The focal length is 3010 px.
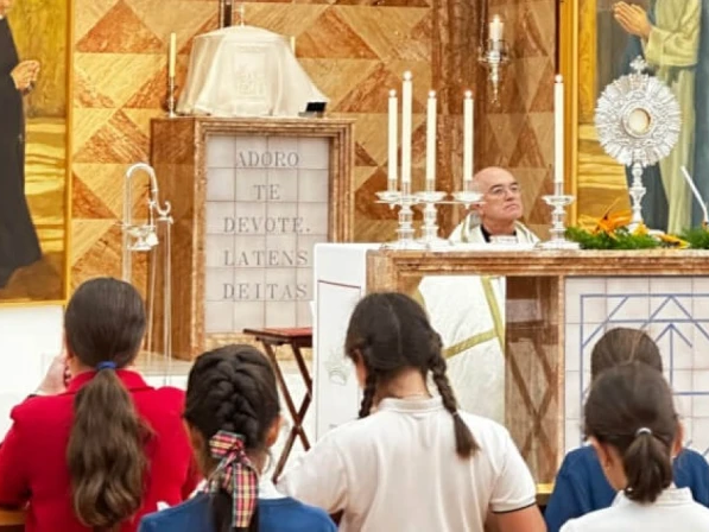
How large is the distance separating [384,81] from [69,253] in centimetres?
502

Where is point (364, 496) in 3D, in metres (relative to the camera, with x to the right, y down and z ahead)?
(0.02, 0.54, 7.06)

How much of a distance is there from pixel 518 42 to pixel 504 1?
0.57m

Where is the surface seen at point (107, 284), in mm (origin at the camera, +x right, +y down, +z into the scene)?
(-592, 44, 7232)

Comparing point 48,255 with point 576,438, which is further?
point 48,255

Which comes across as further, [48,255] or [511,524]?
[48,255]

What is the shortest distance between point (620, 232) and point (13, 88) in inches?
290

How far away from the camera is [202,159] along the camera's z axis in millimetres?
20567

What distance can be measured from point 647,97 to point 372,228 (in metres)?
10.5

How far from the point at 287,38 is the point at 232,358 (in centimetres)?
1656

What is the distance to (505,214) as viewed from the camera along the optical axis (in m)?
15.2

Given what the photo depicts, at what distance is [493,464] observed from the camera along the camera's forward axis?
7102 millimetres

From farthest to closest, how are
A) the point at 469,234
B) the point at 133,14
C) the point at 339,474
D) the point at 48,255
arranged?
the point at 133,14 > the point at 48,255 > the point at 469,234 > the point at 339,474

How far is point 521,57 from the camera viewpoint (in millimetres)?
21758

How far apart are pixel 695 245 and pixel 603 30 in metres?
8.51

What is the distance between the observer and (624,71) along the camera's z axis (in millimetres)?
20482

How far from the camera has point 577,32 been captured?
20364 millimetres

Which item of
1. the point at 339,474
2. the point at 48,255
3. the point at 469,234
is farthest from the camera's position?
the point at 48,255

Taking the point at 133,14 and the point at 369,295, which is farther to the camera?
the point at 133,14

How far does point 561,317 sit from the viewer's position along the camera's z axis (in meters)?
11.5

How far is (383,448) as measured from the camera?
7.03 meters

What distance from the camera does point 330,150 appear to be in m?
21.3

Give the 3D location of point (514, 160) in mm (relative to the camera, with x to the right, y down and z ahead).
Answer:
(1167, -765, 21925)
